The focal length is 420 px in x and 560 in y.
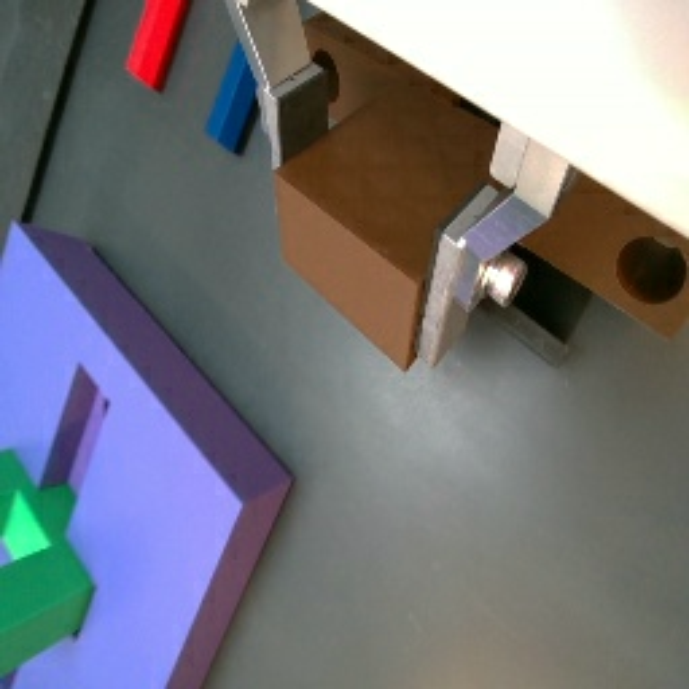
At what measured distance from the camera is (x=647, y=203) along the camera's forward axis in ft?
0.202

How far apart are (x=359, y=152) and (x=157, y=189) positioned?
205mm

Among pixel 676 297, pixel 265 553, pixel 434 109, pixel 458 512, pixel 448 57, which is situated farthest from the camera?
pixel 265 553

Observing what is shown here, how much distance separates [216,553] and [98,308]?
0.467 ft

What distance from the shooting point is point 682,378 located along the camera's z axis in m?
0.178

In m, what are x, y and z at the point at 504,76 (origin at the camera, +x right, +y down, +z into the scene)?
(0.028, -0.034, 0.069)

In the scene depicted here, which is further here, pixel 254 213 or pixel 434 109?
pixel 254 213

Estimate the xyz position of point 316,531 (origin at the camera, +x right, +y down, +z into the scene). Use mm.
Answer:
(-12, 81, 248)

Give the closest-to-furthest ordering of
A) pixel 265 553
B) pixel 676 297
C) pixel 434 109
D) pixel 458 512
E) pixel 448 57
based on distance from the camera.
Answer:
pixel 448 57, pixel 676 297, pixel 434 109, pixel 458 512, pixel 265 553

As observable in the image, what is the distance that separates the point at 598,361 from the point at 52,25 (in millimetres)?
418

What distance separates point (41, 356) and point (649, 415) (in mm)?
341

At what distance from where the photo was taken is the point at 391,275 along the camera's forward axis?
130 mm

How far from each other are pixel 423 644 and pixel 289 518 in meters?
0.092

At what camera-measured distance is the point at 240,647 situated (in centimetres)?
26.8

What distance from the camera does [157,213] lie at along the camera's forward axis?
0.999ft

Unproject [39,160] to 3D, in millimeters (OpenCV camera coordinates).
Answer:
(-252, -119, 353)

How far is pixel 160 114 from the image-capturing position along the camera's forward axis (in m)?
0.305

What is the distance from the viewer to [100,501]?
24.6cm

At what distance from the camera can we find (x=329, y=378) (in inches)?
9.69

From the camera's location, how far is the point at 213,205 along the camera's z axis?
283 millimetres

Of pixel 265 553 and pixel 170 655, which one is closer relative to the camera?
pixel 170 655

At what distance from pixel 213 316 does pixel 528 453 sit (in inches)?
7.84

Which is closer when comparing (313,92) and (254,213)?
(313,92)
